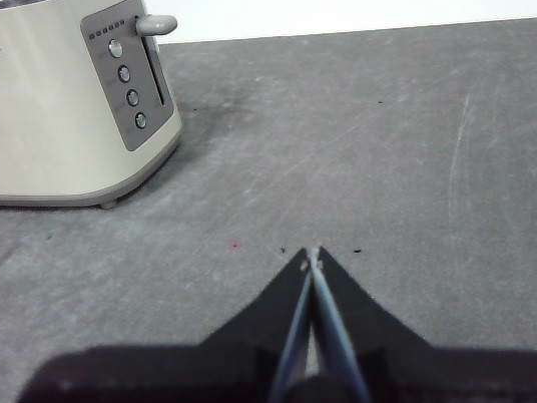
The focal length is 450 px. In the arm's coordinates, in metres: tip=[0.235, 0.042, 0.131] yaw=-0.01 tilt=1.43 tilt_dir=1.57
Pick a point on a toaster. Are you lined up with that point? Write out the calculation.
Toaster: pixel (69, 83)
Going straight down, the gripper lands: below the picture
Offset right in the picture ≈ -0.175 m
Offset up in the picture ≈ 0.223 m
Picture right, in the arm's axes = (cos(yaw), sin(yaw)) = (cos(-0.01), sin(-0.01)) = (1.000, -0.010)
Picture up, in the arm's axes = (-sin(yaw), cos(yaw)) = (0.010, 1.000)
Move = offset right × picture right + offset up × picture up = -0.175 × (1.000, -0.010) + 0.223 × (0.010, 1.000) = (-0.173, 0.225) m
Goal = tip + move = (0.235, 0.042) + (-0.173, 0.225) = (0.062, 0.267) m
Length of the move = √((-0.173)² + 0.225²) = 0.284 m
Lined up (within 0.02 m)? 0.284 ≥ 0.02, so no
